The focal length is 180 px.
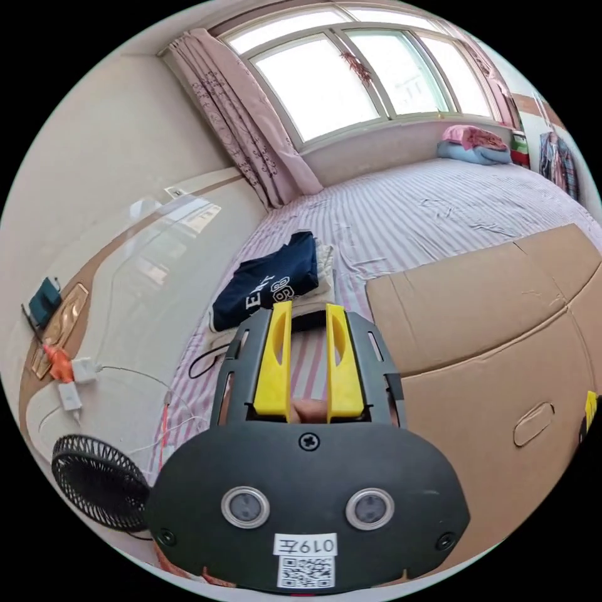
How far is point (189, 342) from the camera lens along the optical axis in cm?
66.8

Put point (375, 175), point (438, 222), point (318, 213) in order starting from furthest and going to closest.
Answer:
point (375, 175)
point (318, 213)
point (438, 222)

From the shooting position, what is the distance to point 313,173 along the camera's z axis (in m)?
1.639

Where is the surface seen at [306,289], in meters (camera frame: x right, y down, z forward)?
(0.007, -0.037, 0.395)

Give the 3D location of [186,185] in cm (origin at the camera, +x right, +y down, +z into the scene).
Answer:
(-83.6, -85.7, 92.6)

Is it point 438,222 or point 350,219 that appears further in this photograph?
point 350,219

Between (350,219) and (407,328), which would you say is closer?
(407,328)

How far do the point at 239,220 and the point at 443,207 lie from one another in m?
1.473

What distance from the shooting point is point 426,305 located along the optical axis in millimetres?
362

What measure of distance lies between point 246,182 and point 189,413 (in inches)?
83.23

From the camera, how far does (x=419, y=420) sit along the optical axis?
0.224 meters

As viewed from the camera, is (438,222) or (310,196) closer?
(438,222)

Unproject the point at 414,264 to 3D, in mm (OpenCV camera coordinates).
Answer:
(336, -123, 466)

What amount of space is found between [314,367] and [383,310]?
0.221 metres

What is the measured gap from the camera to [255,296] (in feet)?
1.408

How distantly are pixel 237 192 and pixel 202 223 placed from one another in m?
0.711

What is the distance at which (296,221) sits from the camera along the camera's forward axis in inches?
48.88

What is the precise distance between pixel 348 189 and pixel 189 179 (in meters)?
1.341

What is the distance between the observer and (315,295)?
0.424 meters

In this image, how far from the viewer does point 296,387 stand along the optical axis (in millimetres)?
387

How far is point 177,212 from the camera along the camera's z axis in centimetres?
83.4

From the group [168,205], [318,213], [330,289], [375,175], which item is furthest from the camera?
[375,175]

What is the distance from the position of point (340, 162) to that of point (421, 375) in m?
2.246
